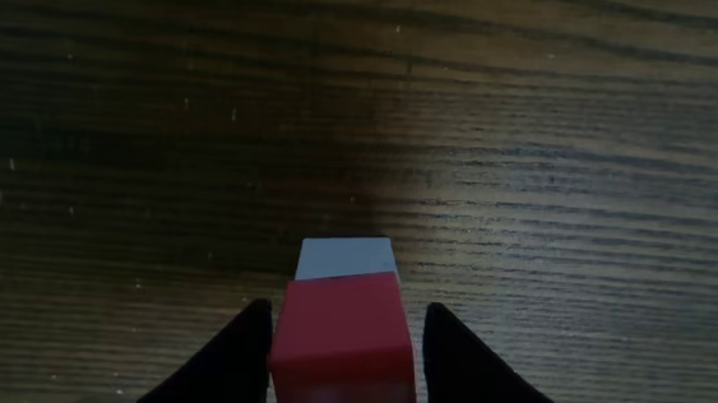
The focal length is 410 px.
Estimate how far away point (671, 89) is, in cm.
11.3
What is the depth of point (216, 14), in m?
0.11
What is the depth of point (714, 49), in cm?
11.0
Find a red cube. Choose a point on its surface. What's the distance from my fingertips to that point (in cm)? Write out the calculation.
Where the fingertips would meet: pixel (342, 327), depth ≈ 9.6 cm
Red cube: pixel (341, 360), depth ≈ 7.3 cm
Ahead = object depth - fingertip depth = 7.3 - 9.6 = -2.3 cm
Right of the fingertips ≈ 0.0 cm
Down from the fingertips ≈ -0.3 cm
Total distance = √(ahead² + right² + down²) = √((-2.3)² + 0.0² + (-0.3)²) = 2.3 cm
